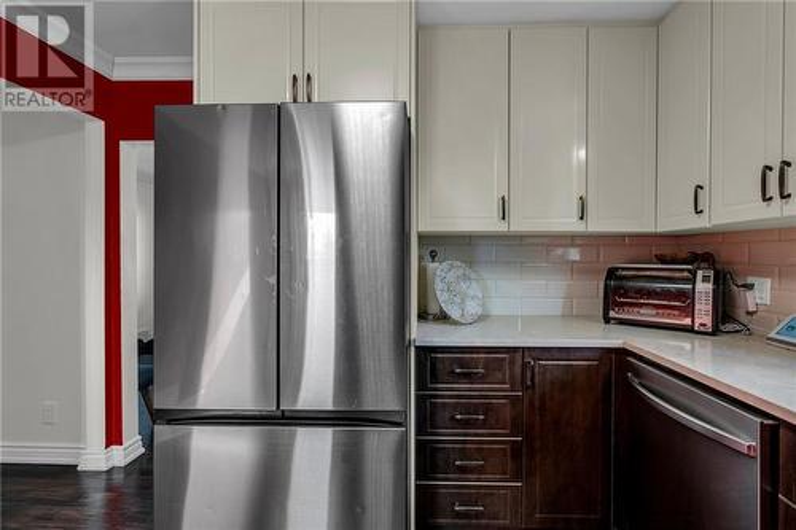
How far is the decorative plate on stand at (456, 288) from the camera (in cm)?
245.9
